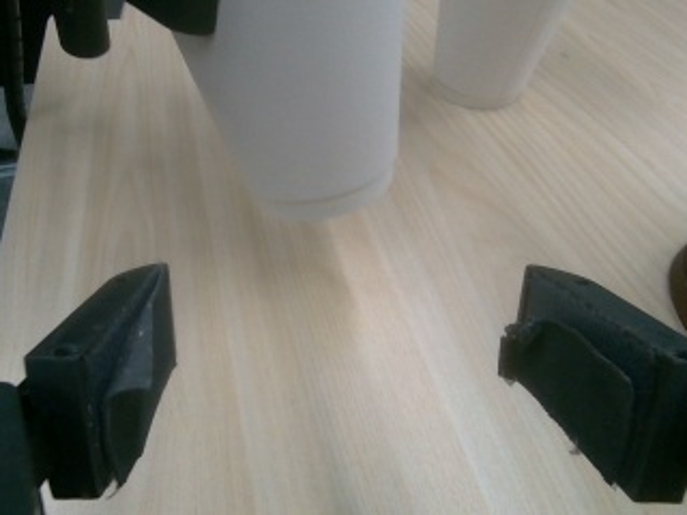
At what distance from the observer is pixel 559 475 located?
17.7 cm

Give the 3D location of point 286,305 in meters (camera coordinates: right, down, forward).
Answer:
(-0.026, 0.022, 0.213)

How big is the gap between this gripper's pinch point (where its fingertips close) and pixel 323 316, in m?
0.100

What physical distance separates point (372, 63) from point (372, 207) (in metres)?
0.116

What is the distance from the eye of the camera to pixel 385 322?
21.1cm

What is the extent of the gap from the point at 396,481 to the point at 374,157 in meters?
0.117

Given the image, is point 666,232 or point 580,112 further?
point 580,112

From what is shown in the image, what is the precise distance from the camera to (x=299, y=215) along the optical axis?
0.180 metres

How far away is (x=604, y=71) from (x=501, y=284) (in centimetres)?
21.7

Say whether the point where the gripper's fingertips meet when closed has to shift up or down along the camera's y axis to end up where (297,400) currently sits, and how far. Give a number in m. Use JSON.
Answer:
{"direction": "down", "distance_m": 0.051}

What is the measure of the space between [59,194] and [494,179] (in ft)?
0.804

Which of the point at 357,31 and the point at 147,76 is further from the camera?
the point at 147,76

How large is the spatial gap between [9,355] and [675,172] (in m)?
0.357

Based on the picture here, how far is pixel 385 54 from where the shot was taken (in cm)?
14.5

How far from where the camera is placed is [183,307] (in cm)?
20.8

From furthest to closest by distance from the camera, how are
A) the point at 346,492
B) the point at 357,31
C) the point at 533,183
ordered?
the point at 533,183
the point at 346,492
the point at 357,31

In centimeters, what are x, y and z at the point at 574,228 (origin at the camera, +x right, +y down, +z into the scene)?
(11.8, -1.5, 25.3)

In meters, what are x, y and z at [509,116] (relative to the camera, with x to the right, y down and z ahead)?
(0.106, -0.090, 0.310)

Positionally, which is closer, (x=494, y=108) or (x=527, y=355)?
(x=527, y=355)

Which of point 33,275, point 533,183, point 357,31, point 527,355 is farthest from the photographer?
point 533,183

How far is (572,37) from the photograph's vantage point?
14.78 inches

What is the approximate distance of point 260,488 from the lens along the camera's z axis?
165 millimetres

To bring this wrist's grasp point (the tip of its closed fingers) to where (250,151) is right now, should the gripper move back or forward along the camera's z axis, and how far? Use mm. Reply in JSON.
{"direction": "forward", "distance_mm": 47}

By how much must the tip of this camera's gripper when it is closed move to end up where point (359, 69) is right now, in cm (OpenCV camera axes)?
(0.6, -6.3, 2.7)

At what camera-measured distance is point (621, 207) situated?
26.4cm

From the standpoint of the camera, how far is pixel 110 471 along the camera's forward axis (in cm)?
6.6

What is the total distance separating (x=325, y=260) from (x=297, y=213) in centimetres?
5.4
